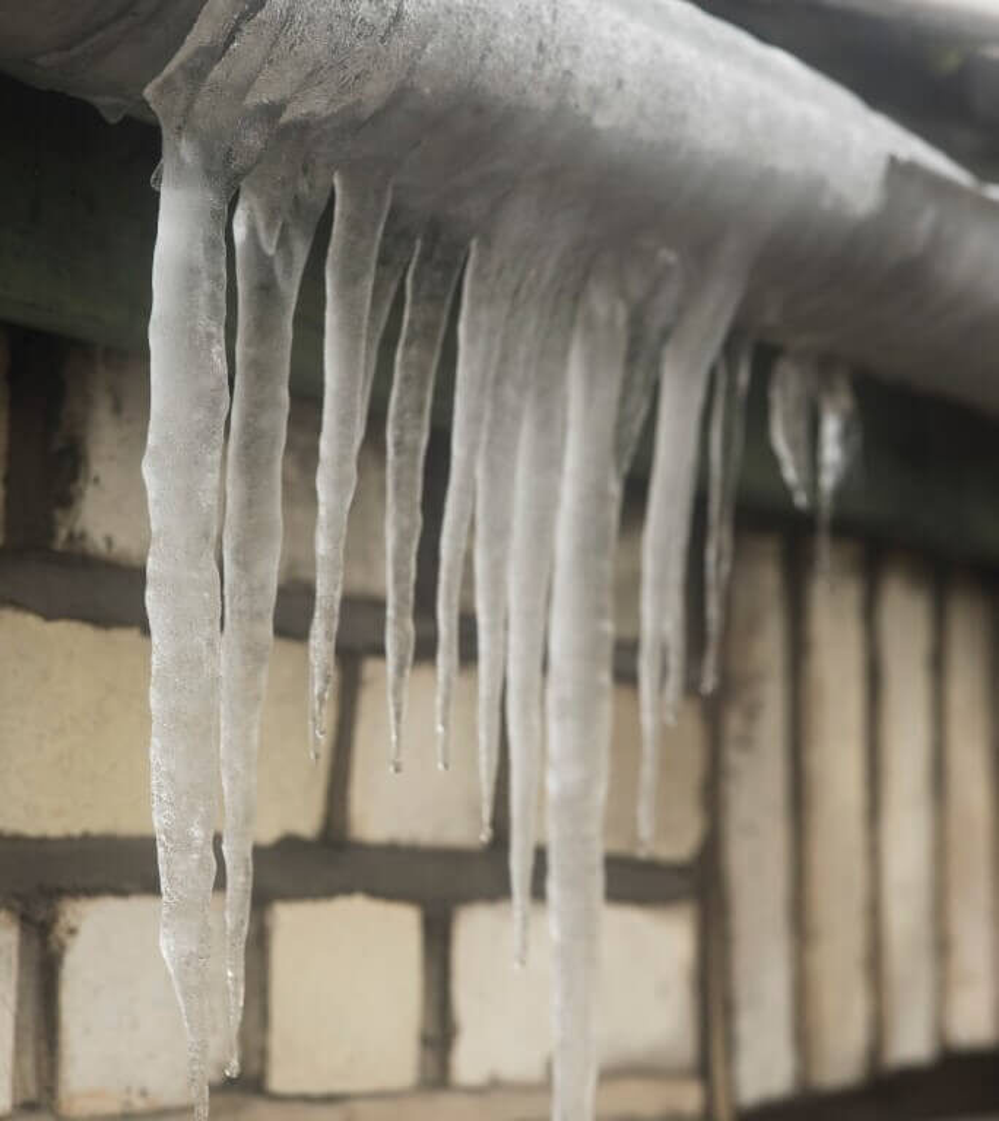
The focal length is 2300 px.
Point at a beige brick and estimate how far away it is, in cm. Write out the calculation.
Pixel: (760, 825)
Opposite edges: (755, 536), (764, 1101)
Apparent span = sqrt((764 - 755)^2 + (1101 - 536)^2) = 565 px
Actual span ≈ 25.0 cm
Distance = focal length * actual span / apparent span = 2300 * 25.0 / 565 = 101.8 cm
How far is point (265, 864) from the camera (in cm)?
83.3
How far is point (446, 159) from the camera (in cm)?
74.8
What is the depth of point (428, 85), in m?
0.71
